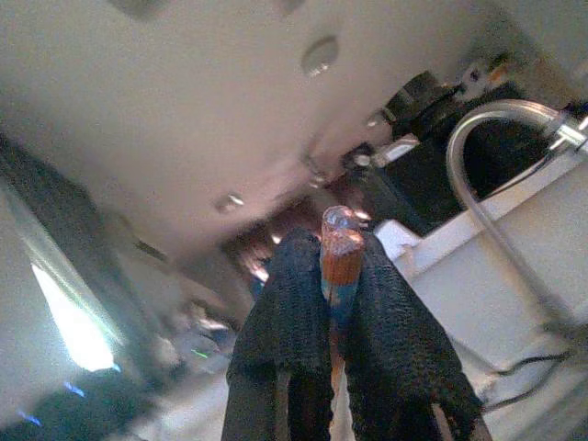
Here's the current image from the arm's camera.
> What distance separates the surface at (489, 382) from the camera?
0.500 m.
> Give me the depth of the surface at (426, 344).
0.062 m.
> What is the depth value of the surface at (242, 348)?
0.066 m.
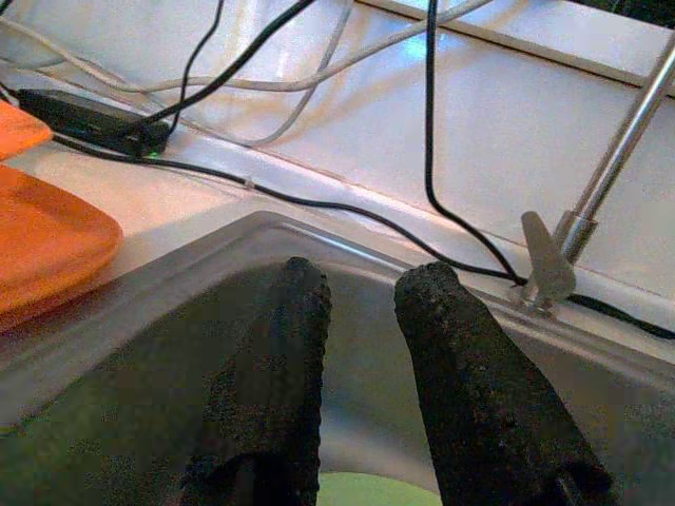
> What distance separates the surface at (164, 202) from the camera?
0.355 m.
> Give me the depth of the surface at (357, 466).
0.367 m.
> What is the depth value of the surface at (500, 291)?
0.387 m.
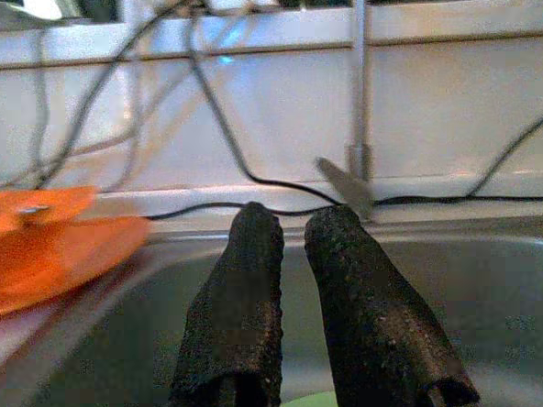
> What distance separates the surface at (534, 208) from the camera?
0.442 m.
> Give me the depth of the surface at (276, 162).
0.468 m.
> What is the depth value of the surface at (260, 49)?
0.418 m.
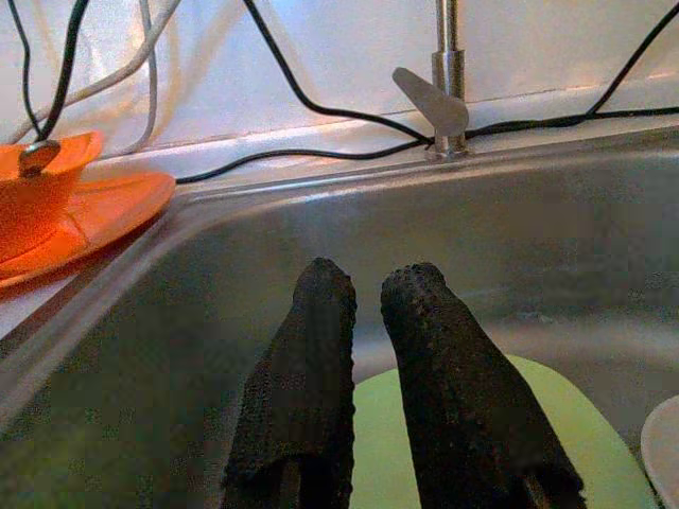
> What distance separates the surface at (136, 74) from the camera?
0.395 m.
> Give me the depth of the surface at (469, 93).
0.427 m.
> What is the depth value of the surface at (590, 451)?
0.282 m.
